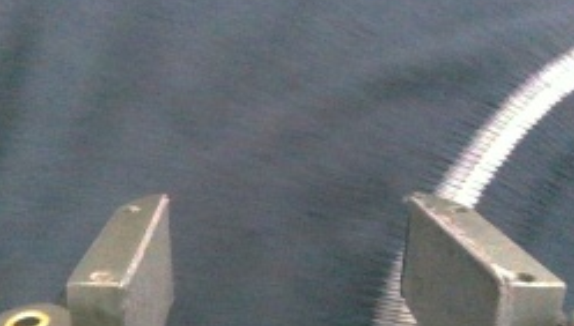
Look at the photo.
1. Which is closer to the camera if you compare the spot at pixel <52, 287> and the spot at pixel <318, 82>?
The spot at pixel <52, 287>
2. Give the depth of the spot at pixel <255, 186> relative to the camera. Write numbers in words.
One hundred seventy-three millimetres
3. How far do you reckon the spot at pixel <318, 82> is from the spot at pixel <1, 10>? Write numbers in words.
One hundred thirty-two millimetres
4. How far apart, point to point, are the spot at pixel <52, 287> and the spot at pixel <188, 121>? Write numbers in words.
Seventy-five millimetres
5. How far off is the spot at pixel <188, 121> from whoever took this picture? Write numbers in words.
One hundred eighty-three millimetres
